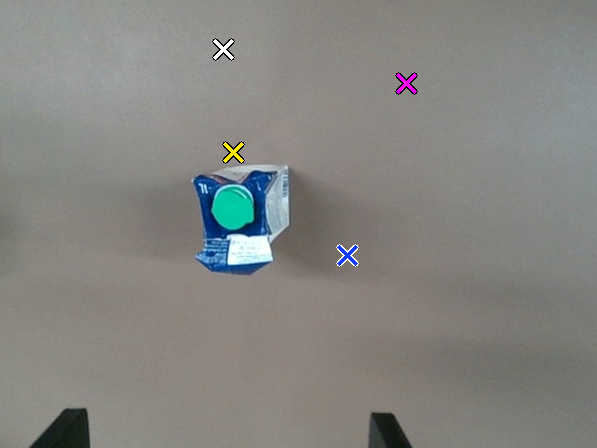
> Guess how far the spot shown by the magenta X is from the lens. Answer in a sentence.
It's roughly 53 centimeters from the lens.
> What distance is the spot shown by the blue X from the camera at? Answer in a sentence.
The camera is 57 centimeters from the spot shown by the blue X.
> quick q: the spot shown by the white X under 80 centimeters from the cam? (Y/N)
Y
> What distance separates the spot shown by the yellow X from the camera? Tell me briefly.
Roughly 55 centimeters.
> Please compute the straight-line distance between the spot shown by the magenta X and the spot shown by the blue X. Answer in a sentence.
That's roughly 20 centimeters.
